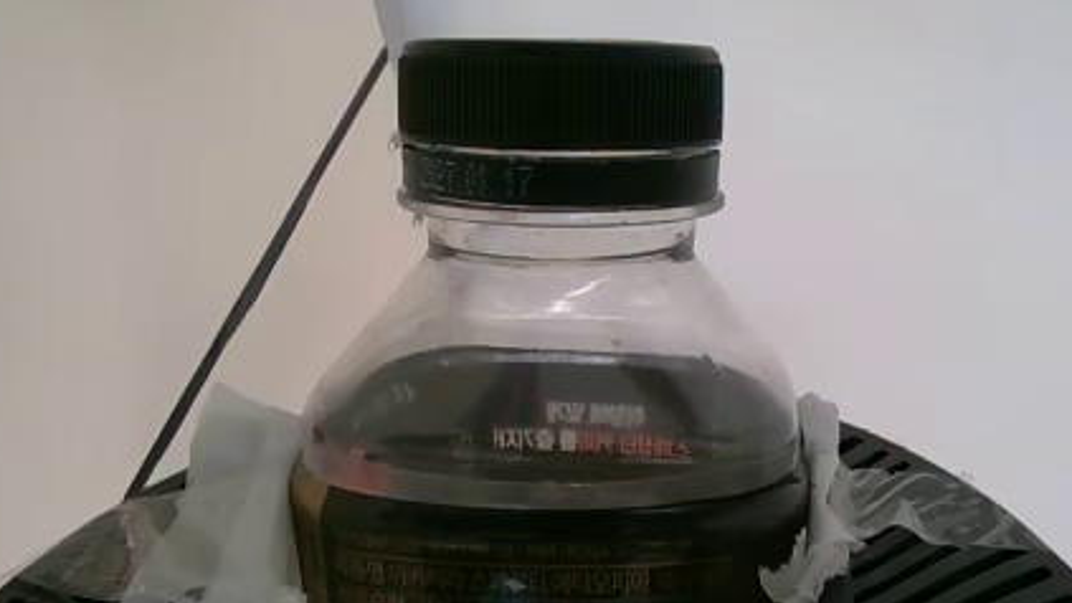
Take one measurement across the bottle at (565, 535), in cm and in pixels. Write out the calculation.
Actual size ~ 5.0 cm
Opposite edges: (297, 535), (794, 535)
Size in the image = 794 - 297 = 497 px
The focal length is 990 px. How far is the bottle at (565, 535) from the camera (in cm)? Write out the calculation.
Distance from the camera = focal length * actual size / size in the image = 990 * 5.0 / 497 = 10.0 cm
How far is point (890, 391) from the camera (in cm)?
72.7
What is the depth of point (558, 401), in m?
0.096
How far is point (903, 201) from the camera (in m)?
0.570
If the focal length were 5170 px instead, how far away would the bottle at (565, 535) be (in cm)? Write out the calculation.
Distance from the camera = focal length * actual size / size in the image = 5170 * 5.0 / 497 = 52.0 cm
